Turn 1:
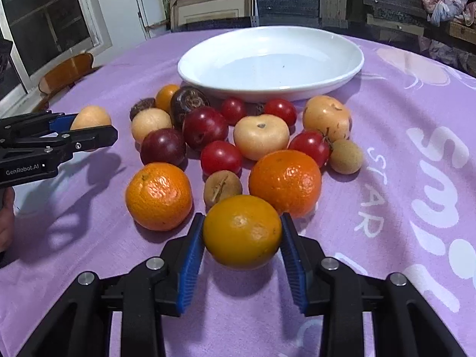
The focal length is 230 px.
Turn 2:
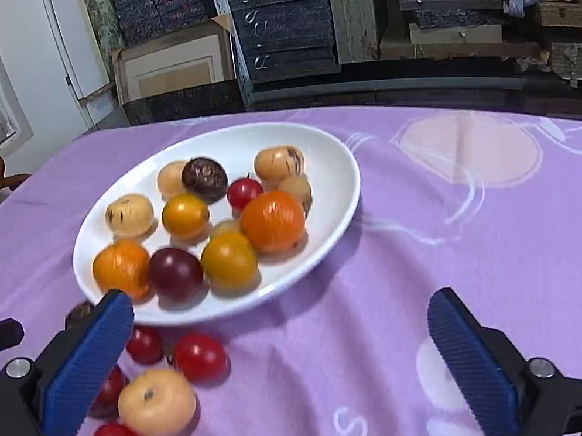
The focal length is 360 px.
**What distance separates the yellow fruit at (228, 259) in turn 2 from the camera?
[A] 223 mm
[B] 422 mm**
[A] 223 mm

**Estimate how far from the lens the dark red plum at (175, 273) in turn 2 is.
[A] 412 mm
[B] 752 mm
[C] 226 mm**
[C] 226 mm

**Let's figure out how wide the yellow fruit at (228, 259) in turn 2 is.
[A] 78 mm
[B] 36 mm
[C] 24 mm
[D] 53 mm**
[B] 36 mm

